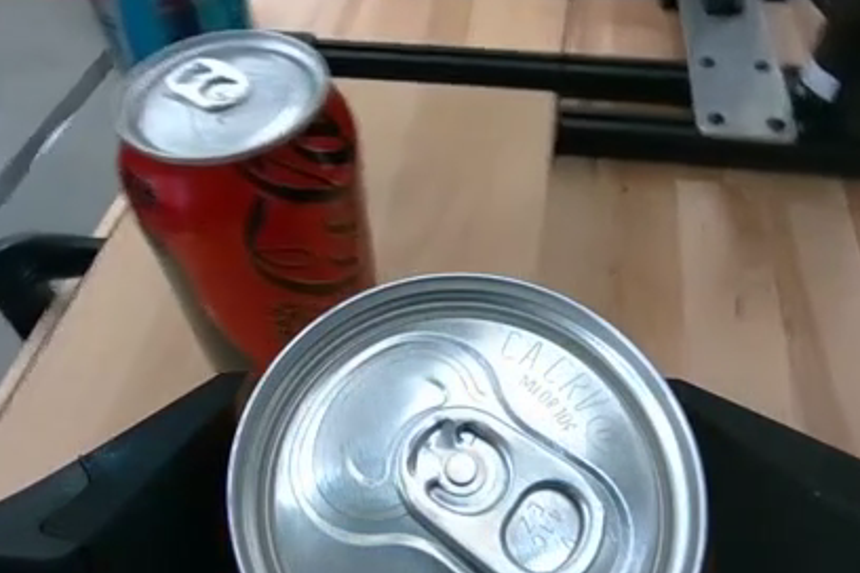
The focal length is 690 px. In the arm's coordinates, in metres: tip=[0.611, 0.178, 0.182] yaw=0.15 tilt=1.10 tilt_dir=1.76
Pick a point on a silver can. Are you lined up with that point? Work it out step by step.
Silver can: pixel (471, 494)
Going straight down, the gripper lands at: (452, 405)
Error right in the picture ≈ 0.000 m
Error up in the picture ≈ -0.025 m
Picture right, in the arm's axes = (cos(yaw), sin(yaw)) = (cos(0.15), sin(0.15)) = (0.989, 0.149)
Picture up, in the arm's axes = (-sin(yaw), cos(yaw)) = (-0.149, 0.989)
Move = error right × picture right + error up × picture up = 0.000 × (0.989, 0.149) + (-0.025) × (-0.149, 0.989) = (0.004, -0.025) m
New position = tip + move = (0.611, 0.178) + (0.004, -0.025) = (0.615, 0.153) m
Length of the move = √(0.004² + (-0.025)²) = 0.025 m
Lined up (within 0.02 m)? 0.025 ≥ 0.02, so no
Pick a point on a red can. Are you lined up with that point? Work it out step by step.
Red can: pixel (237, 125)
Going straight down, the gripper lands at: (452, 405)
Error right in the picture ≈ -0.047 m
Error up in the picture ≈ 0.081 m
Picture right, in the arm's axes = (cos(yaw), sin(yaw)) = (cos(0.15), sin(0.15)) = (0.989, 0.149)
Picture up, in the arm's axes = (-sin(yaw), cos(yaw)) = (-0.149, 0.989)
Move = error right × picture right + error up × picture up = -0.047 × (0.989, 0.149) + 0.081 × (-0.149, 0.989) = (-0.059, 0.073) m
New position = tip + move = (0.611, 0.178) + (-0.059, 0.073) = (0.552, 0.251) m
Length of the move = √((-0.059)² + 0.073²) = 0.094 m
Lined up (within 0.02 m)? 0.094 ≥ 0.02, so no
